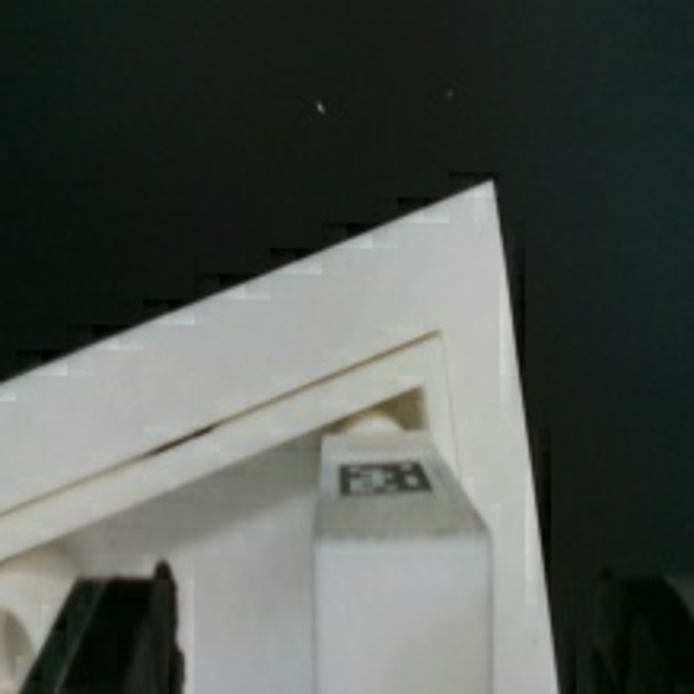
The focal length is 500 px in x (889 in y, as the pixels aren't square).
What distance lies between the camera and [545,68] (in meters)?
0.170

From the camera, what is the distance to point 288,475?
6.72 inches

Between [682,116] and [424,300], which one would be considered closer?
[424,300]

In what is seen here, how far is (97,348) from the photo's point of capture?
0.142 m

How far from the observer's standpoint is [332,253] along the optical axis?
0.143 metres

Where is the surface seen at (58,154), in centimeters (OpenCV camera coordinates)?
(-9.6, -3.6, 16.9)

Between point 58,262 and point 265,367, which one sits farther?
point 58,262

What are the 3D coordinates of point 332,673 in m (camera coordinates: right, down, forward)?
(-0.002, 0.030, 0.084)

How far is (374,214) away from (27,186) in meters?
0.116

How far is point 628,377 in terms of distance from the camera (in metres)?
0.173

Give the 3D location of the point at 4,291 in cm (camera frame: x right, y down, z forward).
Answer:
(-11.5, -1.1, 17.0)

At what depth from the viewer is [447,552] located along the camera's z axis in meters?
0.084

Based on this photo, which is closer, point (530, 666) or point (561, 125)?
point (530, 666)

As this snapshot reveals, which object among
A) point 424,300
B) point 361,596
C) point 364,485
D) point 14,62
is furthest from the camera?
point 14,62

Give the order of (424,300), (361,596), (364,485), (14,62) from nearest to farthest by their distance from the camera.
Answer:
1. (361,596)
2. (364,485)
3. (424,300)
4. (14,62)

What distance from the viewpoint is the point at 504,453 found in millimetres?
145

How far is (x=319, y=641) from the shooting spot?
0.084 m

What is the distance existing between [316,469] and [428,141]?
7.3 cm

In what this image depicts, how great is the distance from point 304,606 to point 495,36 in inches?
4.98

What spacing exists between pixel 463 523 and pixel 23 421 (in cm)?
12.4

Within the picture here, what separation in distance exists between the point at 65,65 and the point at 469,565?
0.160 meters

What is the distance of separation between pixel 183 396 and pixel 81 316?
5.3cm

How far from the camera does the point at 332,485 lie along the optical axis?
108mm
